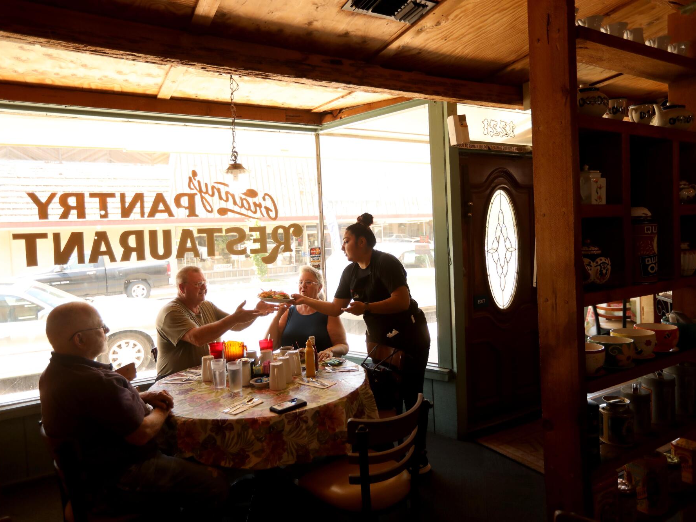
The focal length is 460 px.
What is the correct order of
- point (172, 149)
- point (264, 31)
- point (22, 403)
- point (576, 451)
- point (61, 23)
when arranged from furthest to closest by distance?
1. point (172, 149)
2. point (22, 403)
3. point (264, 31)
4. point (61, 23)
5. point (576, 451)

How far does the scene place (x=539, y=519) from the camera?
2507 mm

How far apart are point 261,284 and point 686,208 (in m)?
3.16

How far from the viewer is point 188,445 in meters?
2.03

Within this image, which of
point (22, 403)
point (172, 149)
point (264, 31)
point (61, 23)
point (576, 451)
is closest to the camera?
point (576, 451)

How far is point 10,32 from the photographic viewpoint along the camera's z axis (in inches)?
71.1

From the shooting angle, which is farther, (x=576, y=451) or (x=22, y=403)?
(x=22, y=403)

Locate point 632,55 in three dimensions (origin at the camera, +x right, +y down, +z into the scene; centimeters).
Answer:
(110, -80, 182)

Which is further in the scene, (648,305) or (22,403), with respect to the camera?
(648,305)

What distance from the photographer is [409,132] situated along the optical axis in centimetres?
386

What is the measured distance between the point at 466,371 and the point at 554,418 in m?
2.03

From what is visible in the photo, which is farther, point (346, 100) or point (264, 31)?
point (346, 100)

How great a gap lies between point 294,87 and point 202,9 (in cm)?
147

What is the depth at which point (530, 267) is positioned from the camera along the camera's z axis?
3982 millimetres

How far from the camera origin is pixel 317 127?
171 inches

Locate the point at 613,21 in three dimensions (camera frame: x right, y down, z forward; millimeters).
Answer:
(1446, -1310, 2554)

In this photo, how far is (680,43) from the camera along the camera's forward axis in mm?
2096

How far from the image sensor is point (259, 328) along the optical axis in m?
4.14

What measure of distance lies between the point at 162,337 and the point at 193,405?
0.84 meters

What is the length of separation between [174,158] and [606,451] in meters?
3.51

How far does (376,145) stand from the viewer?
4.13 m

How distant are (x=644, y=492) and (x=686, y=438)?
1.49ft

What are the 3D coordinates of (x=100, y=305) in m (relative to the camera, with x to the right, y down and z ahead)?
(-1.89, 0.34, 3.44)
